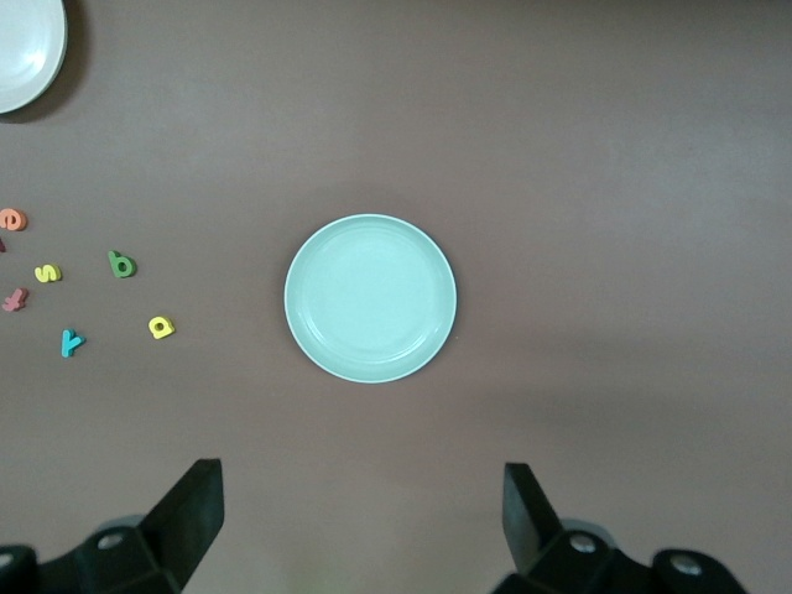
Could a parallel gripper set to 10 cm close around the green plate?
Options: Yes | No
No

